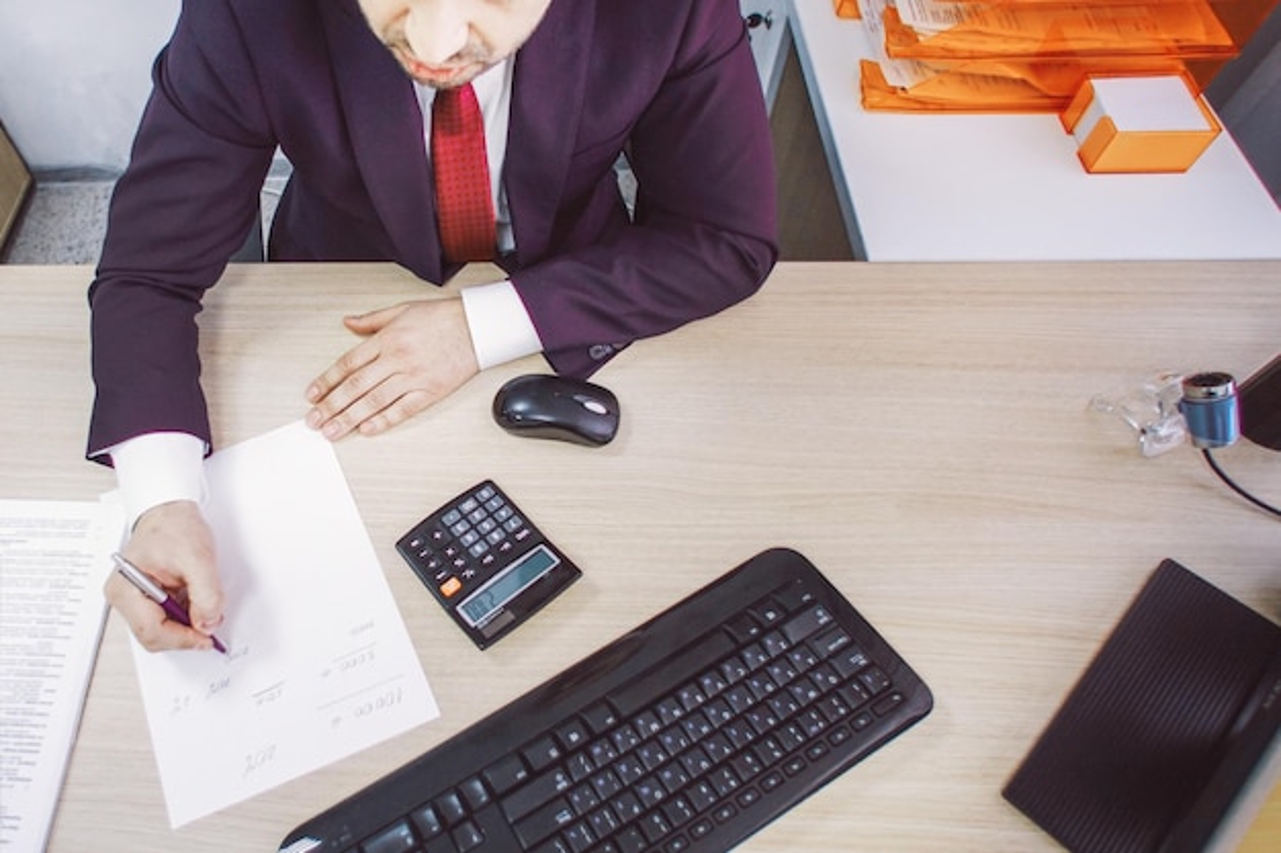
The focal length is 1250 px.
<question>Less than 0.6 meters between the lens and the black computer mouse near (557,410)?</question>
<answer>No</answer>
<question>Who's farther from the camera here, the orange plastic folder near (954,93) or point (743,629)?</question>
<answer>The orange plastic folder near (954,93) is deeper.</answer>
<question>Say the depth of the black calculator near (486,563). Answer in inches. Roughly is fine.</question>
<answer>Looks like 35 inches.</answer>
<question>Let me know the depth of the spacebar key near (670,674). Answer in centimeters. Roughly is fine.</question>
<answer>Roughly 85 centimeters.</answer>
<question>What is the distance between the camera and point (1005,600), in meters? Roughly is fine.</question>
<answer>Depth: 0.89 meters.</answer>
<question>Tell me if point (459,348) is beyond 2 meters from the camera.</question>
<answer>No</answer>
